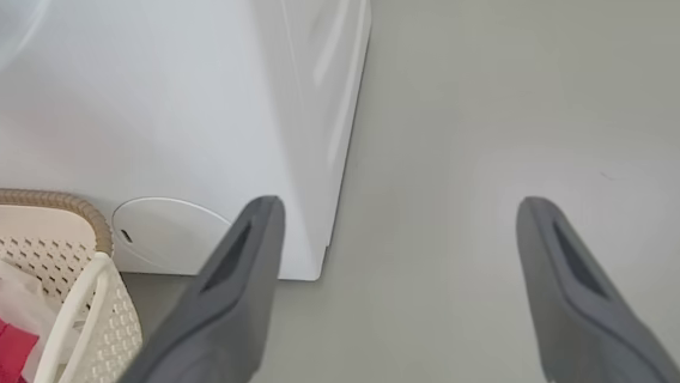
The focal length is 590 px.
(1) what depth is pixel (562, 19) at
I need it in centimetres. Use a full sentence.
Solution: Along the camera's viewing axis, pixel (562, 19) is 73.6 centimetres out.
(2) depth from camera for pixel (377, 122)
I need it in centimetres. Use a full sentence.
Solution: Pixel (377, 122) appears at a camera distance of 64.2 centimetres.
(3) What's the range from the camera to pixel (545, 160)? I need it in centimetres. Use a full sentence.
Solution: The estimated depth of pixel (545, 160) from the camera is 58.4 centimetres.
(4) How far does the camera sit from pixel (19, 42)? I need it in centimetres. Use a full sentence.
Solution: In camera coordinates, pixel (19, 42) has a depth of 35.0 centimetres.
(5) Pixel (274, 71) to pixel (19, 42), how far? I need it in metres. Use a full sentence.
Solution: The direct distance between pixel (274, 71) and pixel (19, 42) works out to 0.152 metres.
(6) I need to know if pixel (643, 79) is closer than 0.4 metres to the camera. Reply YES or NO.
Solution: NO
